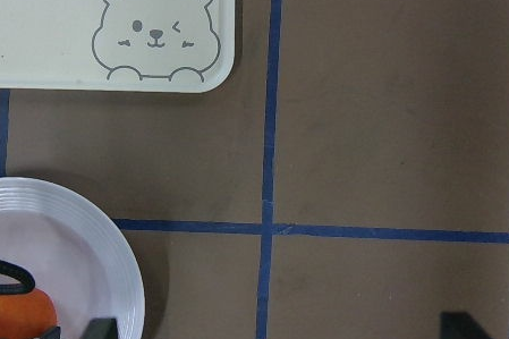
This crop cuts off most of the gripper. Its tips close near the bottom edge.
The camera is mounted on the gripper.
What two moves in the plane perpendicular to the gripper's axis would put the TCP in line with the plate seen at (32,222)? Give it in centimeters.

19 centimeters left / 5 centimeters down.

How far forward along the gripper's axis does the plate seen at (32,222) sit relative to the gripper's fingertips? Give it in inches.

About 12 inches.

